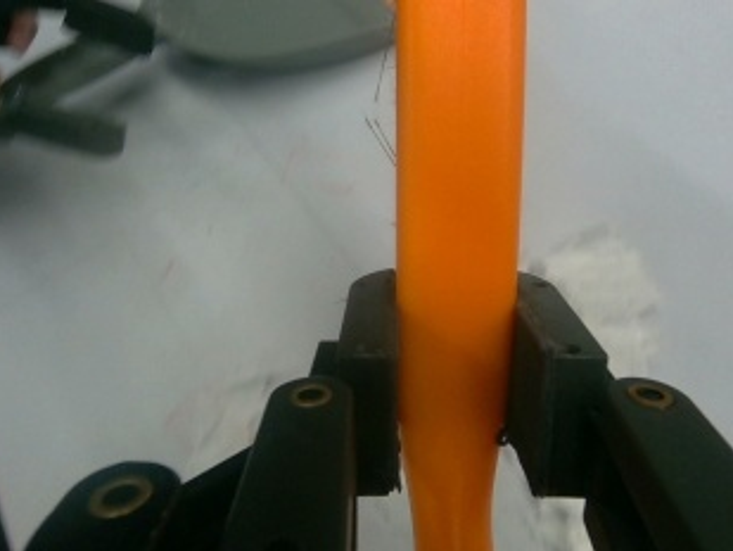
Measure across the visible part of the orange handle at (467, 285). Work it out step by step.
Real size ≈ 2.0 cm
Opposite edges: (399, 285), (515, 285)
Apparent size = 515 - 399 = 116 px
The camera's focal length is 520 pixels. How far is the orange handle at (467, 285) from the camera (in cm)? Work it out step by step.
Depth = focal length * real size / apparent size = 520 * 2.0 / 116 = 9.0 cm
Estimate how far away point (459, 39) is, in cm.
8.2
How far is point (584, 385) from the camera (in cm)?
7.5
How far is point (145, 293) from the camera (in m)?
0.272
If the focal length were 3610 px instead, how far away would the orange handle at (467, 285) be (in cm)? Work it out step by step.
Depth = focal length * real size / apparent size = 3610 * 2.0 / 116 = 62.2 cm
